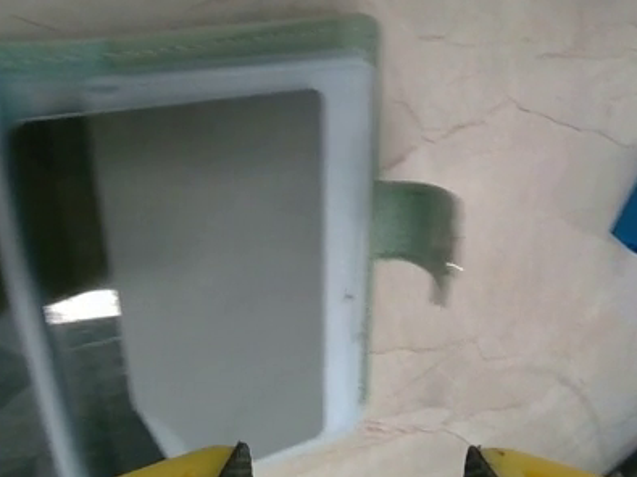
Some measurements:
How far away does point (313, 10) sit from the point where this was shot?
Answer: approximately 0.132 metres
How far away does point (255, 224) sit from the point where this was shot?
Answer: approximately 0.127 metres
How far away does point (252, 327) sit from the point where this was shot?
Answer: approximately 0.137 metres
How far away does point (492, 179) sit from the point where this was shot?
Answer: approximately 0.193 metres
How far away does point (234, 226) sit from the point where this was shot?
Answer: approximately 0.125 metres
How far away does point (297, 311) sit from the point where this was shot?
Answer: approximately 0.143 metres
